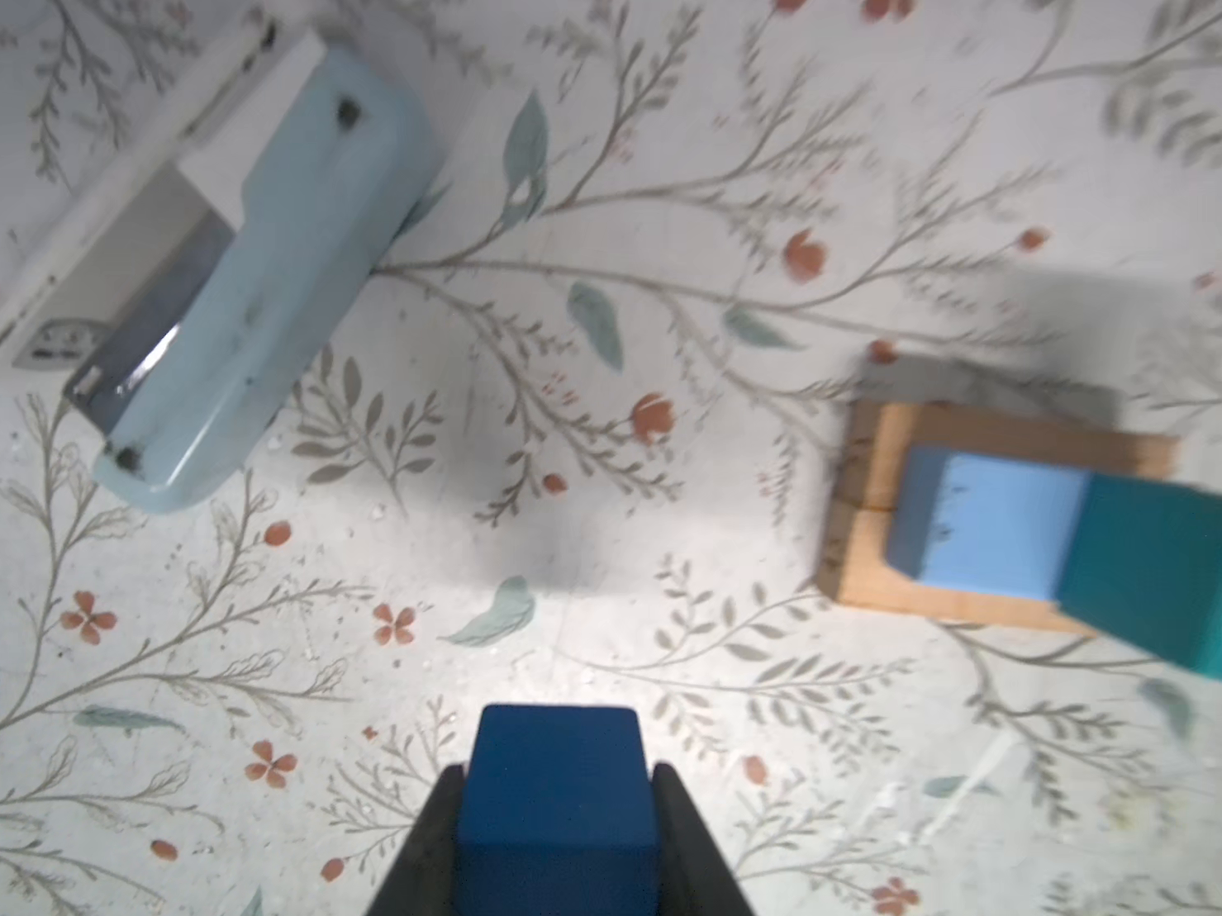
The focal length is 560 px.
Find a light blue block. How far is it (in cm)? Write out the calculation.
Pixel: (986, 512)
Opposite edges: (975, 591), (996, 456)
Size in the image = √((996 - 975)² + (591 - 456)²) = 137 px
Real size ≈ 2.9 cm
Depth = focal length × real size / size in the image = 560 × 2.9 / 137 = 11.9 cm
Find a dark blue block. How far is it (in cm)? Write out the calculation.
Pixel: (557, 832)
Opposite edges: (457, 839), (658, 843)
Size in the image = √((658 - 457)² + (843 - 839)²) = 201 px
Real size ≈ 2.8 cm
Depth = focal length × real size / size in the image = 560 × 2.8 / 201 = 7.8 cm
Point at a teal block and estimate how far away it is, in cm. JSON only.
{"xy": [1212, 577], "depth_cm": 9.8}
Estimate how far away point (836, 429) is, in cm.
14.8
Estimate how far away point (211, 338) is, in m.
0.114
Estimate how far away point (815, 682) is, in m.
0.160
